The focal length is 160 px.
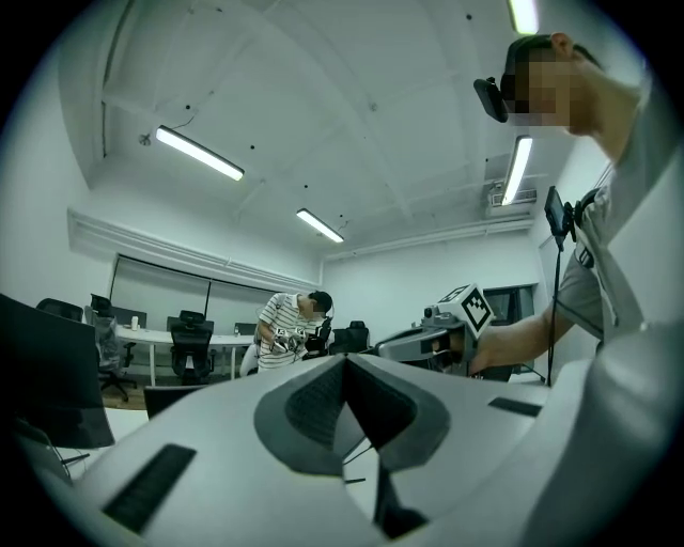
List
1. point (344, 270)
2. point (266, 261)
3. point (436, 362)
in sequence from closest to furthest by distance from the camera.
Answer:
point (436, 362), point (266, 261), point (344, 270)

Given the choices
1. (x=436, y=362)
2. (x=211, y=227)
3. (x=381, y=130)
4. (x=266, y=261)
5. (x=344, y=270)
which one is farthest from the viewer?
(x=344, y=270)

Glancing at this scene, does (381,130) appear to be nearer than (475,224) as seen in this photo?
Yes

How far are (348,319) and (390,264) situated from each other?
5.522 ft

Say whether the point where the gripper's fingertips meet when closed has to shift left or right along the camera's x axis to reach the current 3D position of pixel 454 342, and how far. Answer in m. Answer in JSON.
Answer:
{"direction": "right", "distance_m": 0.150}

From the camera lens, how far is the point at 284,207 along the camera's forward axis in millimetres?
3077

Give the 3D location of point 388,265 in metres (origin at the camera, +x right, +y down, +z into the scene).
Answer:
(1.057, -0.215, 3.693)

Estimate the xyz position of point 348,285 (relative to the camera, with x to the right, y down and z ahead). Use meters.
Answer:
(0.145, 0.286, 4.111)

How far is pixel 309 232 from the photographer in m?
4.032

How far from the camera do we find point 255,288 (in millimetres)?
3425

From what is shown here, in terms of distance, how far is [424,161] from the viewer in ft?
6.678

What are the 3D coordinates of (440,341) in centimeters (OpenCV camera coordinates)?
(13.3, 9.1, 19.2)

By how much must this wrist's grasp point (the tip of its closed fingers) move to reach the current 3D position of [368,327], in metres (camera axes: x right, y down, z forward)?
(0.568, 1.172, 3.502)

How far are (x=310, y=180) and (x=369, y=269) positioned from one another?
94.02 inches

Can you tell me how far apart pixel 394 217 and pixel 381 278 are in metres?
1.448

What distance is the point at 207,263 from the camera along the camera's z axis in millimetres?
2329

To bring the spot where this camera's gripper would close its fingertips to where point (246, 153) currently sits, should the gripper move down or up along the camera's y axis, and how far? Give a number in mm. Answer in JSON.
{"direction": "up", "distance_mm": 1872}

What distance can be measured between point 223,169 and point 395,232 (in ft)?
11.397

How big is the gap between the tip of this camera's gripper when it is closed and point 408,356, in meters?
0.116

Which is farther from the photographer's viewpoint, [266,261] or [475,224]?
[266,261]

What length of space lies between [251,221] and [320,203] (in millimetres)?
1577

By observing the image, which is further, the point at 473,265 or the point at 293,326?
the point at 473,265

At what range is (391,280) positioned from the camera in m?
3.581

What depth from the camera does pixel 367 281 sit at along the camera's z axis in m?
3.888

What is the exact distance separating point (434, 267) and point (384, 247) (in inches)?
46.96

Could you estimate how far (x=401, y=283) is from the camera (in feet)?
11.332

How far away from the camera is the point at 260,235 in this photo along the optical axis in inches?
132.03
